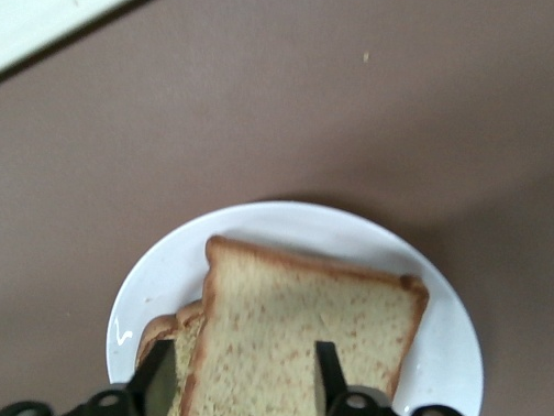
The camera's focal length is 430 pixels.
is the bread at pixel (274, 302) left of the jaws nope
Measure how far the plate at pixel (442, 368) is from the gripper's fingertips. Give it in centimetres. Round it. around 13 cm
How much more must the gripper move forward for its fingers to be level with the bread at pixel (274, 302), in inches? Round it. around 2 in
